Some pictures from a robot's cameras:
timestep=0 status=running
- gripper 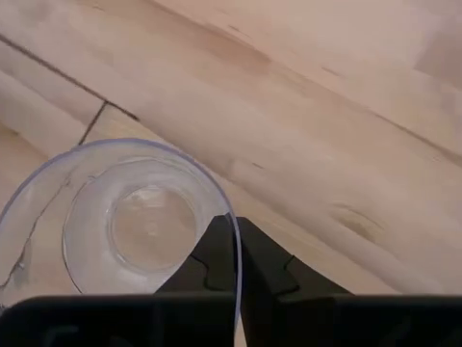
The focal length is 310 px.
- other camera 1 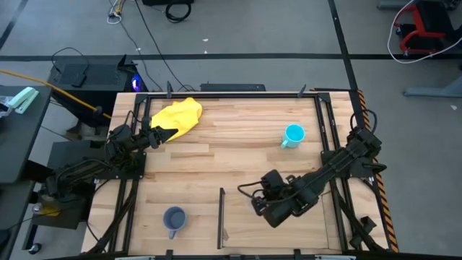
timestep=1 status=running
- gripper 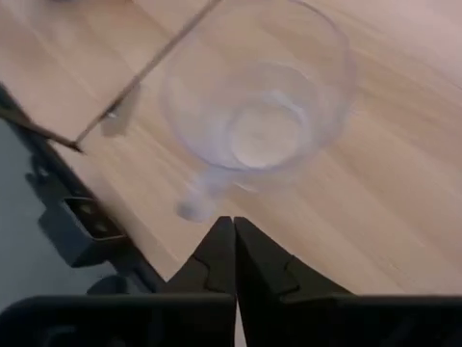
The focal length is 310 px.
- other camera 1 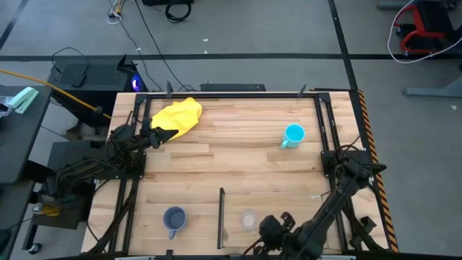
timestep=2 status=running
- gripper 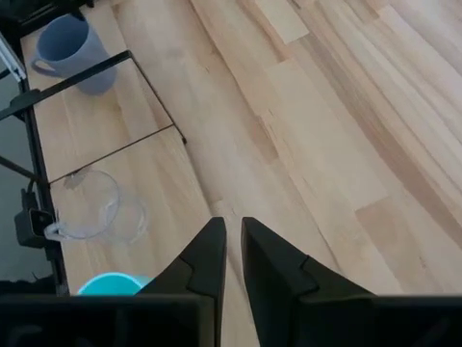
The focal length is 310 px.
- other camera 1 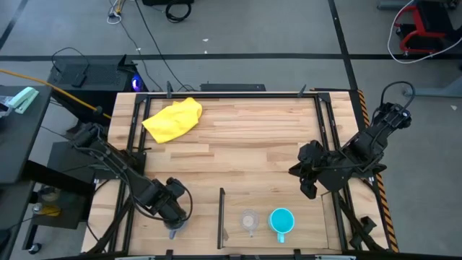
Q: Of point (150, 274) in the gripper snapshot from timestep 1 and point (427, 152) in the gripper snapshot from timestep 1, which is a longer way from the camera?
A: point (150, 274) in the gripper snapshot from timestep 1
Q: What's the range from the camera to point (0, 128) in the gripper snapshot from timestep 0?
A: about 32 cm
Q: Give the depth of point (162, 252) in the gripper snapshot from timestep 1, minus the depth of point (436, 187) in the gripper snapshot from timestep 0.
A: -6 cm
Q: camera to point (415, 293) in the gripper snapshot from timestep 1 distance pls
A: about 17 cm
